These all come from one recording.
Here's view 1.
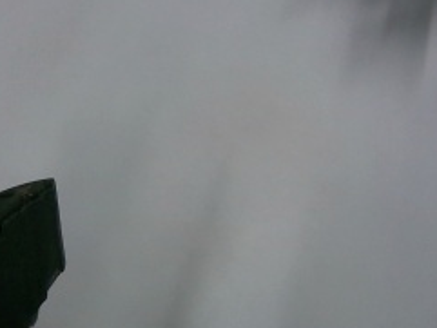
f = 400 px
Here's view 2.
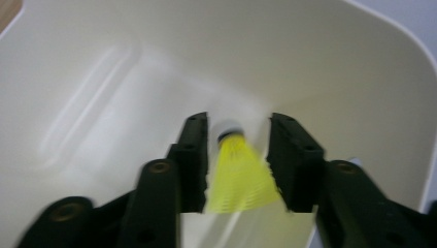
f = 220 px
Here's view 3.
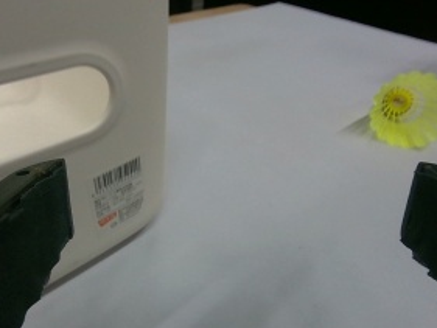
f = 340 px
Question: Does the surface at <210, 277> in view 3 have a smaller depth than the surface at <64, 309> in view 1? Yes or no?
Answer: yes

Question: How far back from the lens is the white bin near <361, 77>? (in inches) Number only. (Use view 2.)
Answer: 5.2

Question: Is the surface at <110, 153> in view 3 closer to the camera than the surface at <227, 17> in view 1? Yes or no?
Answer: yes

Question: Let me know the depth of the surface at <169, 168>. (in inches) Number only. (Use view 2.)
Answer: 2.8

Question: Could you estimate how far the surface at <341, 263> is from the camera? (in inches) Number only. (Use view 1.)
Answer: 11.0

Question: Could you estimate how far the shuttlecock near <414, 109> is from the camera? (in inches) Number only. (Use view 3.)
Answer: 11.7

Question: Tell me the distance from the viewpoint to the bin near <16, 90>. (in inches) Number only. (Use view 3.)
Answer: 12.1

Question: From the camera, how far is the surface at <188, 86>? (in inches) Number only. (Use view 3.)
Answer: 13.7

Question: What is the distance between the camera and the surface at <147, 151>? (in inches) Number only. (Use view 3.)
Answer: 6.7

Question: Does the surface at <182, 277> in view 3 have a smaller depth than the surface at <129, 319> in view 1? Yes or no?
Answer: yes

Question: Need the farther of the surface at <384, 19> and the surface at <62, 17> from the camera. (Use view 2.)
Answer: surface at <62, 17>

